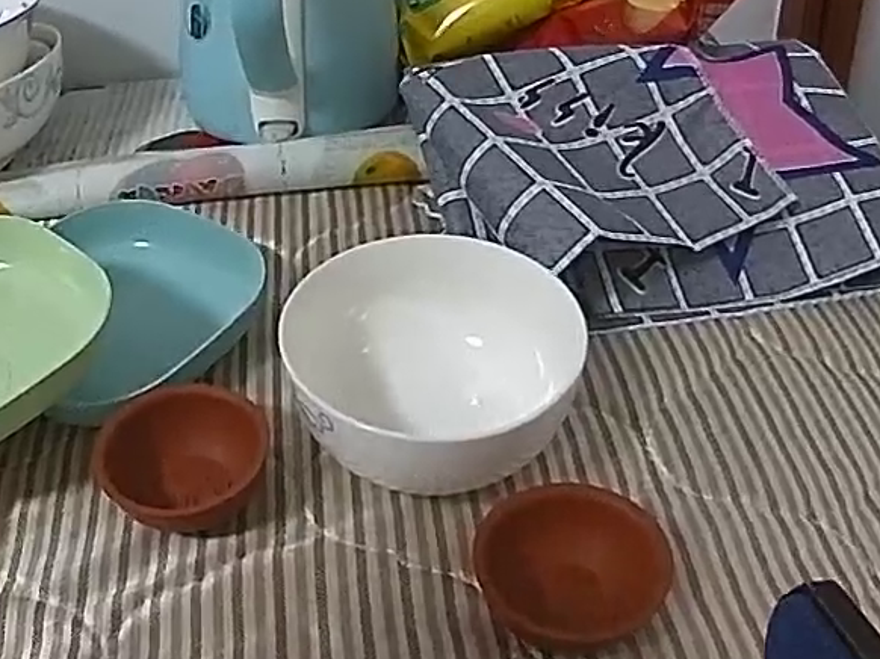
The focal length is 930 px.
Operator: From the camera's own point of view, is the small brown bowl located at (180, 458) toward its right or left?
Robot: left
Operator: If this image were split down the middle into two tiles, which tile would lack the small brown bowl located at (180, 458), left or right?
Robot: right
